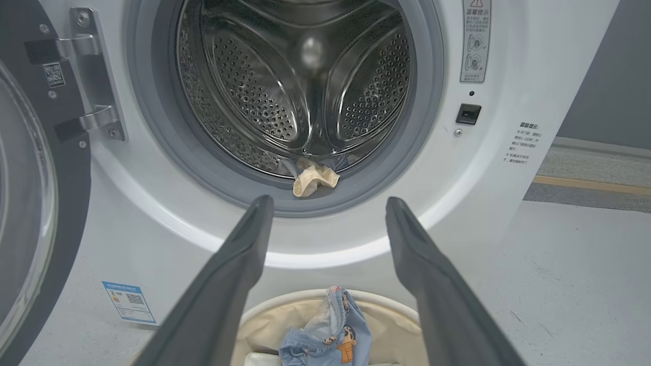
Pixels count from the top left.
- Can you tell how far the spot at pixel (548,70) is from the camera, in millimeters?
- 255 millimeters
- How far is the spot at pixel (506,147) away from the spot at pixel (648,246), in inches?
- 42.5 inches
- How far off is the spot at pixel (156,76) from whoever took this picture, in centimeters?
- 31.8 centimeters
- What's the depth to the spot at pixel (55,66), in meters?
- 0.259 meters
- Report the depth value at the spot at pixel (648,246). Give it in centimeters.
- 86.2 centimeters
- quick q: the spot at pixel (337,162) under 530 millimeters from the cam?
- yep
